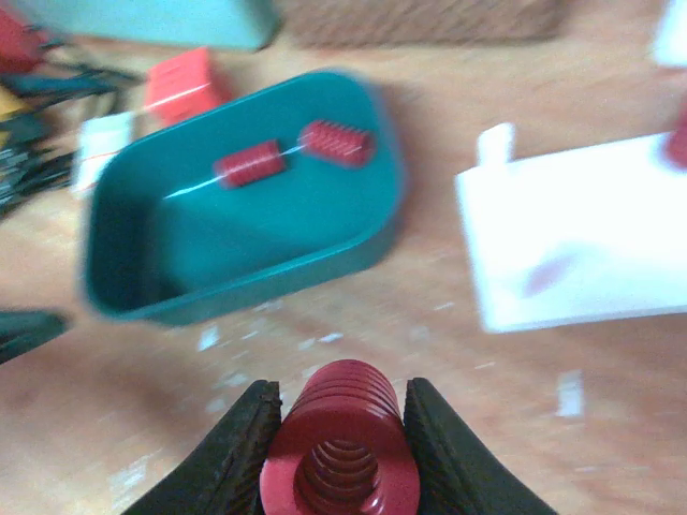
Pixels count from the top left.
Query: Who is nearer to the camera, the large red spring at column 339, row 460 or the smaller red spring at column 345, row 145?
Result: The large red spring
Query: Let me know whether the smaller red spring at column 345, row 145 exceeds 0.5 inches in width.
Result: Yep
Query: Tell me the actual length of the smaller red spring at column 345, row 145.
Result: Approx. 2.5 inches
